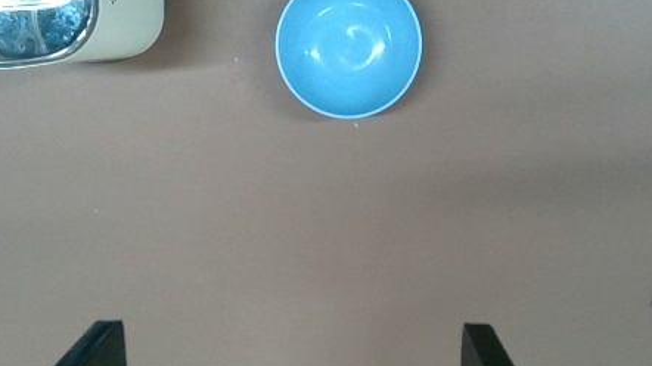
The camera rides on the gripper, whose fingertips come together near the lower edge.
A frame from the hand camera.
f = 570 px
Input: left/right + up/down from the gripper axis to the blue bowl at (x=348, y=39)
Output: The gripper should go 2.9 cm right and 12.7 cm up.
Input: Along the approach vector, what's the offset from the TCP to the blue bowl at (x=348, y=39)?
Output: 40.4 cm.
